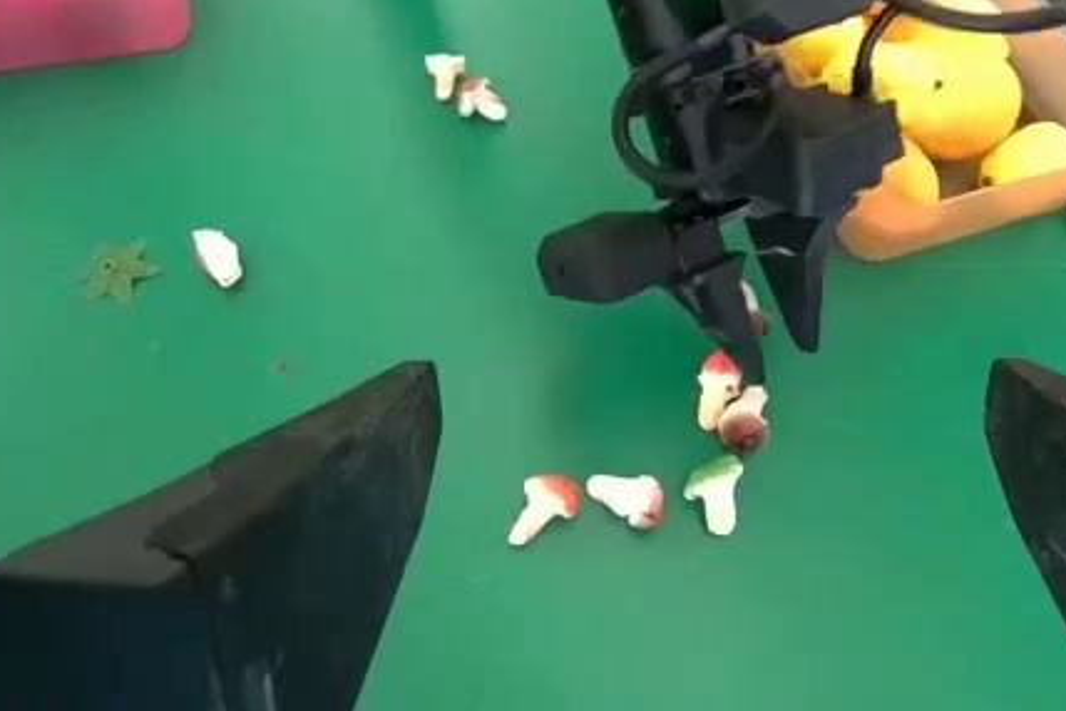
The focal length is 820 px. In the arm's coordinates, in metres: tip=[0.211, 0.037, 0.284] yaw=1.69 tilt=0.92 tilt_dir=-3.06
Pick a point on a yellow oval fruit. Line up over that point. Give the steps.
Yellow oval fruit: pixel (1044, 150)
Spot straight below the gripper: (631, 656)
Gap right in the picture ~ 0.243 m
Gap up in the picture ~ 0.272 m
Picture right, in the arm's axes = (cos(yaw), sin(yaw)) = (cos(1.69), sin(1.69)) = (-0.119, 0.993)
Picture up, in the arm's axes = (-sin(yaw), cos(yaw)) = (-0.993, -0.119)
Move = gap right * picture right + gap up * picture up = 0.243 * (-0.119, 0.993) + 0.272 * (-0.993, -0.119) = (-0.299, 0.209) m
Target = tip + move = (0.211, 0.037) + (-0.299, 0.209) = (-0.088, 0.246) m
Distance to move = sqrt((-0.299)**2 + 0.209**2) = 0.365 m
Lined up before the move (within 0.02 m)? 0.365 >= 0.02, so no
